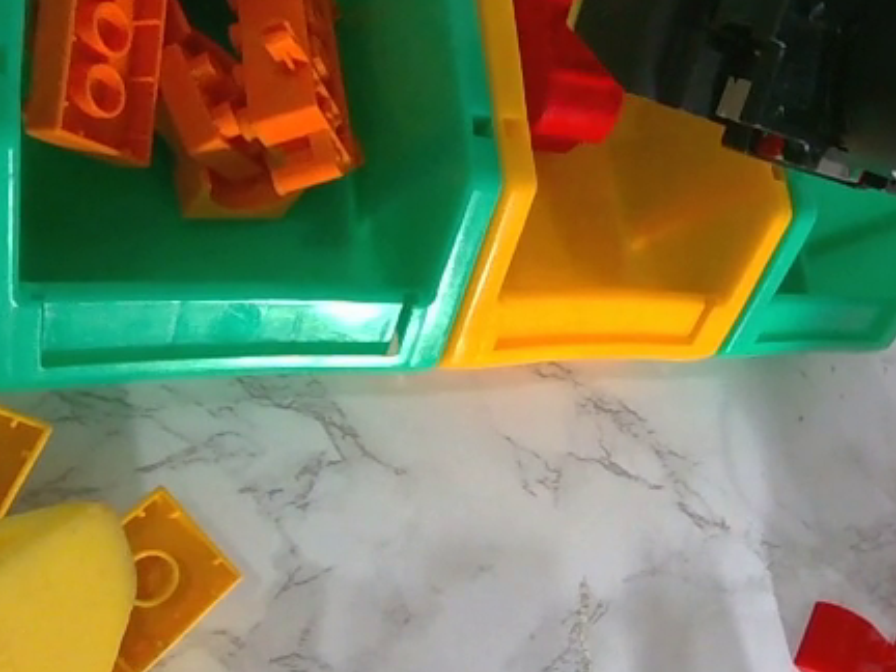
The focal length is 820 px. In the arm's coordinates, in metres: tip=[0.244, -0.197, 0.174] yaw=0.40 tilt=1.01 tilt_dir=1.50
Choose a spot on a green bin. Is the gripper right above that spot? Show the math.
Green bin: at (368, 299)
Where the gripper would land: (211, 561)
Error right in the image ≈ 0.027 m
Error up in the image ≈ 0.069 m
Image right, in the arm's axes = (cos(yaw), sin(yaw)) = (cos(0.40), sin(0.40)) = (0.921, 0.389)
Image up, in the arm's axes = (-sin(yaw), cos(yaw)) = (-0.389, 0.921)
Move = error right * image right + error up * image up = 0.027 * (0.921, 0.389) + 0.069 * (-0.389, 0.921) = (-0.002, 0.074) m
Goal = tip + move = (0.244, -0.197) + (-0.002, 0.074) = (0.242, -0.123) m
Length of the move = sqrt((-0.002)^2 + 0.074^2) = 0.074 m
Lined up (within 0.02 m)? 0.074 >= 0.02, so no
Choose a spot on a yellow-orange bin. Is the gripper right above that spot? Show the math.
Yellow-orange bin: at (629, 247)
Where the gripper would land: (211, 561)
Error right in the image ≈ 0.155 m
Error up in the image ≈ 0.128 m
Image right, in the arm's axes = (cos(yaw), sin(yaw)) = (cos(0.40), sin(0.40)) = (0.921, 0.389)
Image up, in the arm's axes = (-sin(yaw), cos(yaw)) = (-0.389, 0.921)
Move = error right * image right + error up * image up = 0.155 * (0.921, 0.389) + 0.128 * (-0.389, 0.921) = (0.093, 0.178) m
Goal = tip + move = (0.244, -0.197) + (0.093, 0.178) = (0.337, -0.019) m
Length of the move = sqrt(0.093^2 + 0.178^2) = 0.201 m
Lined up (within 0.02 m)? 0.201 >= 0.02, so no
